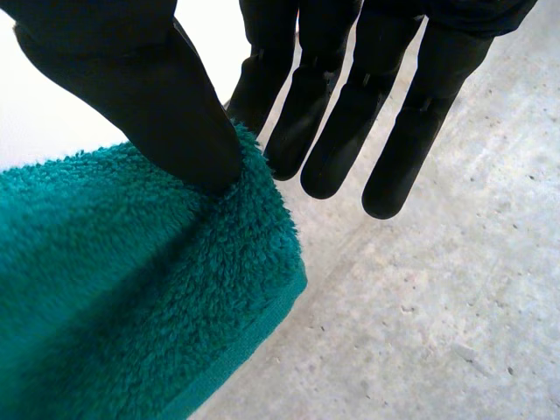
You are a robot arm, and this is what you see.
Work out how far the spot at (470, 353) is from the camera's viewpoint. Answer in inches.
Roughly 24.6 inches.
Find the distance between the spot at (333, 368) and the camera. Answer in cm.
Looks like 67.8 centimeters.
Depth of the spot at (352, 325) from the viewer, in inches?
27.7 inches from the camera.
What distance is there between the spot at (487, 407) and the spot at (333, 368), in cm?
The distance is about 26.7 centimeters.
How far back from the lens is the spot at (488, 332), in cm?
63.1 centimeters from the camera.
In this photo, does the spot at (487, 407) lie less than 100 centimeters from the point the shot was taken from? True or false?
true
